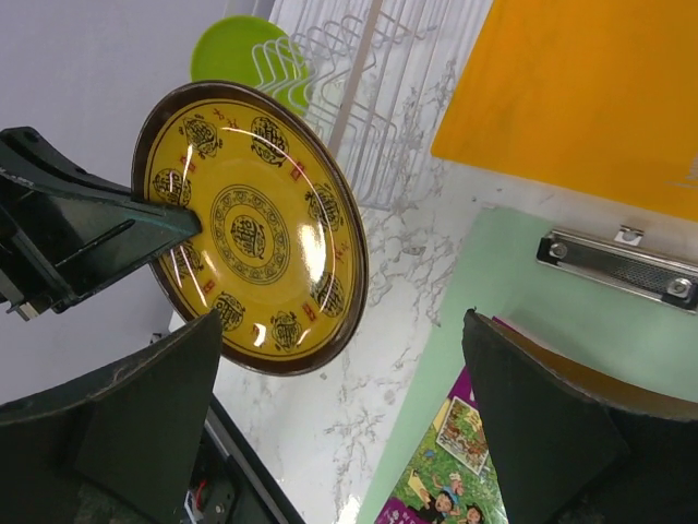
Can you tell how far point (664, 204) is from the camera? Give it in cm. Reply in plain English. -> I'd say 24.7 centimetres.
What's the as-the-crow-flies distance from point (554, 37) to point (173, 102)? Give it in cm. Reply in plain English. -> That's roughly 29.3 centimetres.
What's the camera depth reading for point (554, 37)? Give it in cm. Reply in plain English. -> Depth: 32.8 centimetres.
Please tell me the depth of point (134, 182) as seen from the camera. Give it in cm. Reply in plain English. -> Depth: 23.4 centimetres.
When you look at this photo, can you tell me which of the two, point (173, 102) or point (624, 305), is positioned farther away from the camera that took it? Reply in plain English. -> Point (624, 305).
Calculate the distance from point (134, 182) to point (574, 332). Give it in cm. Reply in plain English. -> 28.6 centimetres or so.
